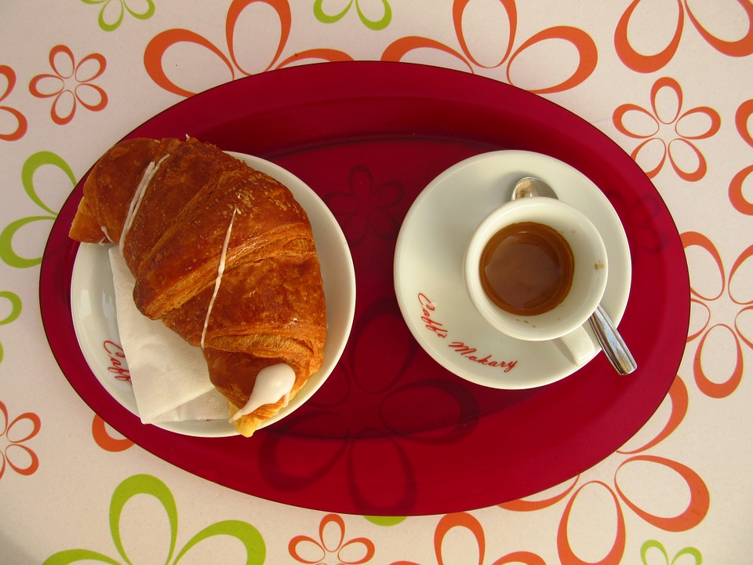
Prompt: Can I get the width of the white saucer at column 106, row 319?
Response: roughly 145mm

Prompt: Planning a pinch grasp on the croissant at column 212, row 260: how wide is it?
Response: roughly 86mm

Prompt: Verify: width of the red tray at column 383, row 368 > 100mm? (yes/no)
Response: yes

